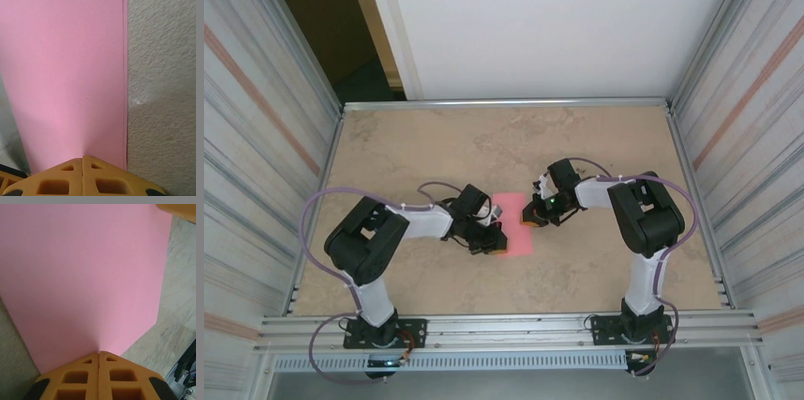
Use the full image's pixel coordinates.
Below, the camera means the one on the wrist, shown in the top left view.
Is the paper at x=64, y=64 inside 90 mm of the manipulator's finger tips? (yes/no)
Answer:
Yes.
